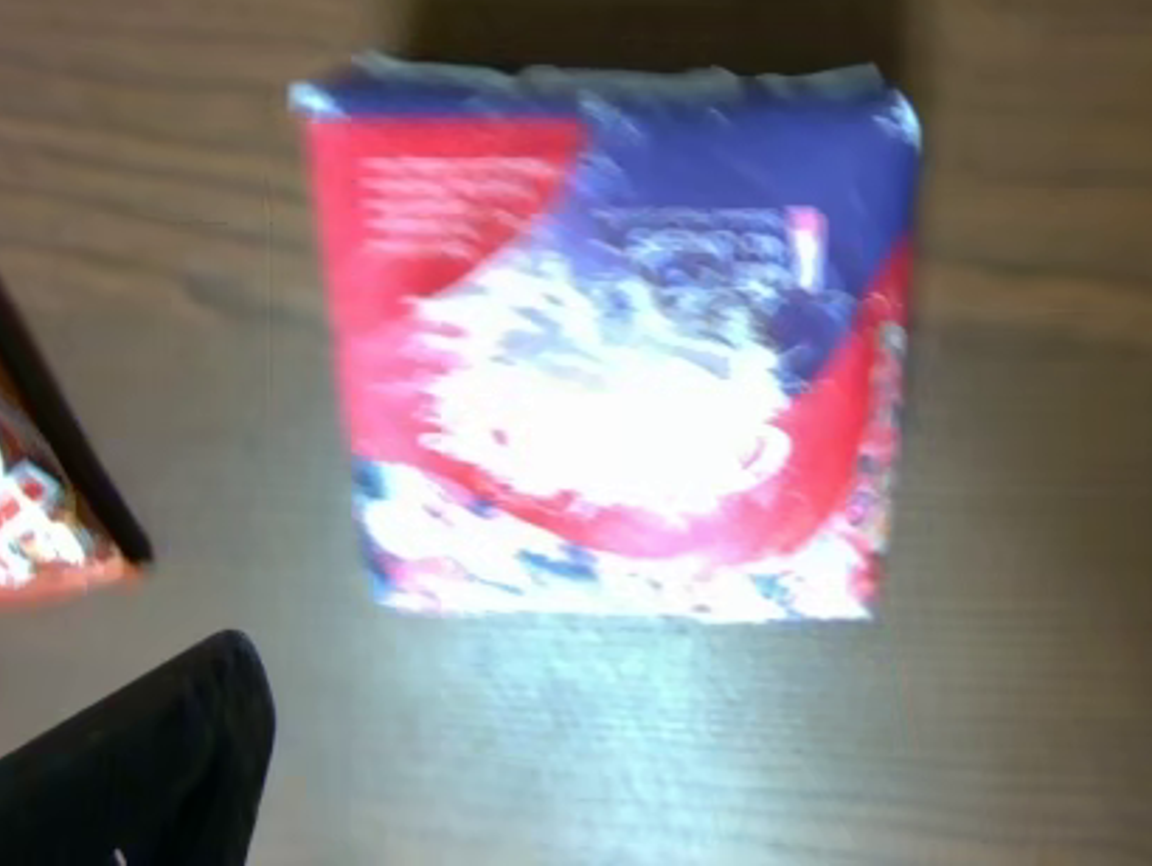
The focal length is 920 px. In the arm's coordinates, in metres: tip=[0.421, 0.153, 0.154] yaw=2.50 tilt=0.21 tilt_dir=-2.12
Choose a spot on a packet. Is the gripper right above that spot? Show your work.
Packet: at (619, 237)
Where the gripper would land: (714, 413)
Gap right in the picture ≈ -0.020 m
Gap up in the picture ≈ 0.036 m
Picture right, in the arm's axes = (cos(yaw), sin(yaw)) = (cos(2.50), sin(2.50)) = (-0.801, 0.598)
Picture up, in the arm's axes = (-sin(yaw), cos(yaw)) = (-0.598, -0.801)
Move = gap right × picture right + gap up × picture up = -0.020 × (-0.801, 0.598) + 0.036 × (-0.598, -0.801) = (-0.006, -0.041) m
New position = tip + move = (0.421, 0.153) + (-0.006, -0.041) = (0.415, 0.112) m
Distance to move = √((-0.006)² + (-0.041)²) = 0.041 m
Lined up (within 0.02 m)? 0.041 ≥ 0.02, so no
